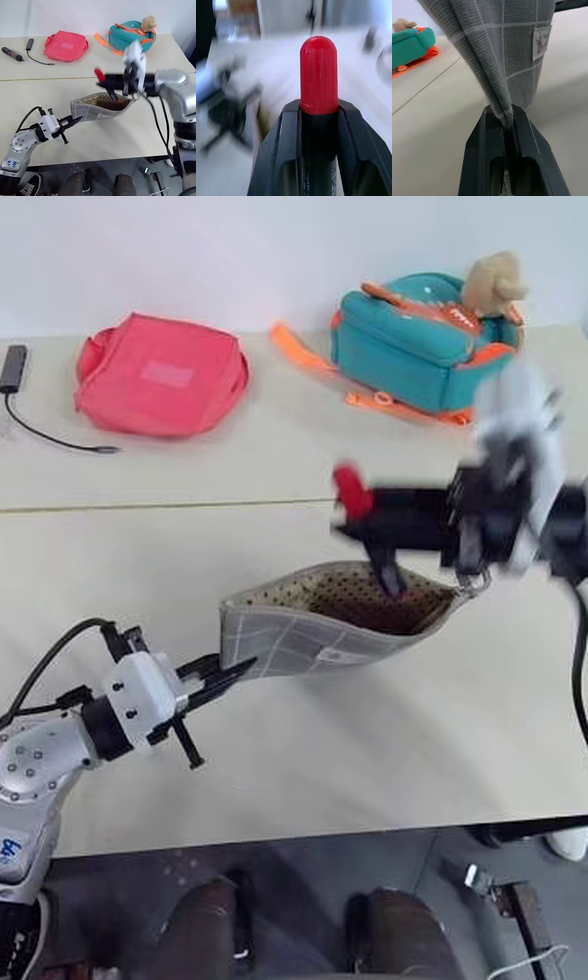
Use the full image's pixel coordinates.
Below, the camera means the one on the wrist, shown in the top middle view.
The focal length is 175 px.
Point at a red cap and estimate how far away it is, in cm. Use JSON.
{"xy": [318, 72], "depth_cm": 7.6}
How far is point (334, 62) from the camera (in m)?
0.080
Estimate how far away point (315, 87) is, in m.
0.077
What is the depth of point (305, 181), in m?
0.089
